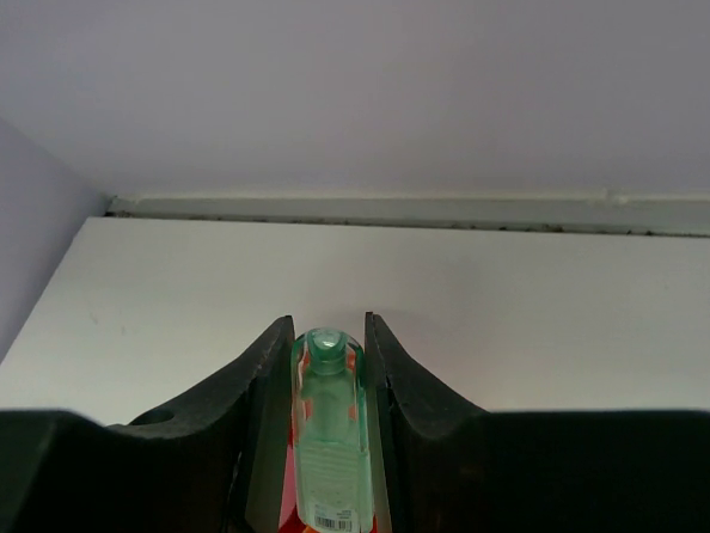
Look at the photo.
(1) Depth to the spot at [704, 234], please. Report lengths in cm. Just the number.
Solution: 30.6
(2) Depth to the spot at [286, 43], please. Report lengths in cm. Just the number.
Solution: 31.4
(3) Depth to the spot at [117, 195], please. Report lengths in cm. Just the number.
Solution: 62.9
